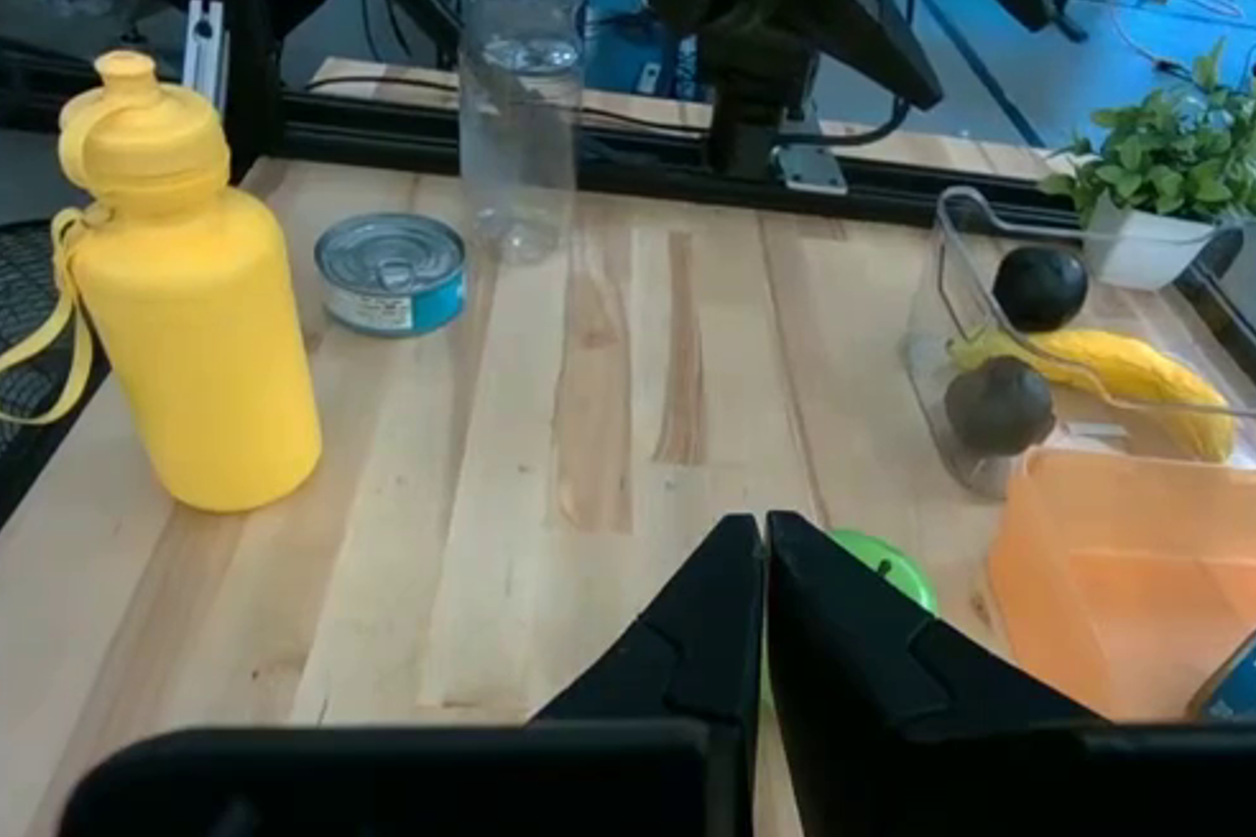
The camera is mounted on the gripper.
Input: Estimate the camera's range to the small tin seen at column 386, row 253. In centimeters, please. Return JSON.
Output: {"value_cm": 48.9}
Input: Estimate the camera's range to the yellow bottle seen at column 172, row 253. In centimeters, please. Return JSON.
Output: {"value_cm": 29.4}
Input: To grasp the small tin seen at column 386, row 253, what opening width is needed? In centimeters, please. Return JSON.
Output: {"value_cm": 7.7}
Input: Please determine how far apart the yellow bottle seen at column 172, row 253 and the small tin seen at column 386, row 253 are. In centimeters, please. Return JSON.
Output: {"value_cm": 19.8}
